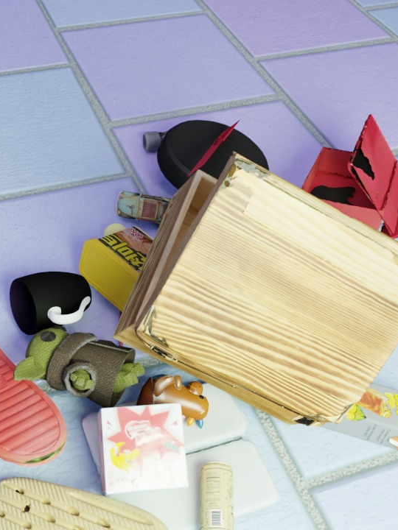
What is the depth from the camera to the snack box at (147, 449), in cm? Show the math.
Edge pixels: (99, 449), (185, 449)
Actual size across the line of sight ~ 9.8 cm
Size in the image = 185 - 99 = 86 px
Focal length ~ 680 px
Distance from the camera = focal length * actual size / size in the image = 680 * 9.8 / 86 = 77.5 cm
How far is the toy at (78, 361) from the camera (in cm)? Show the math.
Edge pixels: (27, 347), (137, 381)
Actual size across the line of sight ~ 14.9 cm
Size in the image = sqrt((137 - 27)**2 + (381 - 347)**2) = 115 px
Distance from the camera = focal length * actual size / size in the image = 680 * 14.9 / 115 = 88.1 cm
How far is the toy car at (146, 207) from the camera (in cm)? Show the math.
Edge pixels: (116, 202), (165, 211)
Actual size across the line of sight ~ 8.4 cm
Size in the image = sqrt((165 - 116)**2 + (211 - 202)**2) = 50 px
Distance from the camera = focal length * actual size / size in the image = 680 * 8.4 / 50 = 114.2 cm
